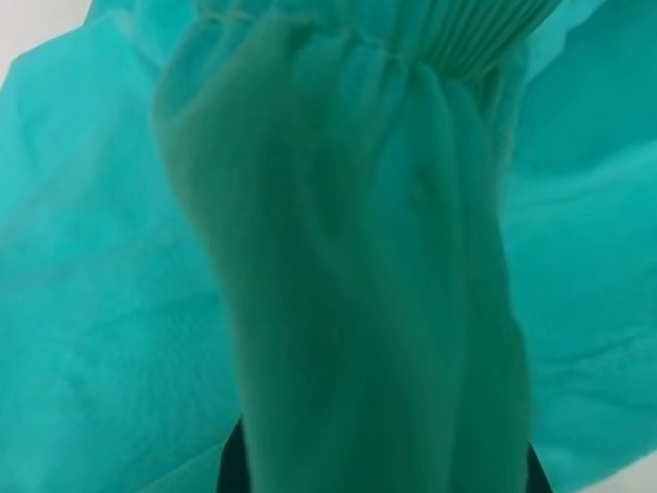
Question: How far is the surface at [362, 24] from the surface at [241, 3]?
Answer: 1.8 cm

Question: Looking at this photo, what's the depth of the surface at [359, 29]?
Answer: 8.3 cm

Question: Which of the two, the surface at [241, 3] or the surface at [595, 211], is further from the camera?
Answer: the surface at [595, 211]

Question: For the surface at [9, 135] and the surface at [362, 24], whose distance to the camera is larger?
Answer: the surface at [9, 135]

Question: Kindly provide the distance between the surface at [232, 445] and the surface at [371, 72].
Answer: 5.3 cm

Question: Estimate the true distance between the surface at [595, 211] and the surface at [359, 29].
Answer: 7.9 cm

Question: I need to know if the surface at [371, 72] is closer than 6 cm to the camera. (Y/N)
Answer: N

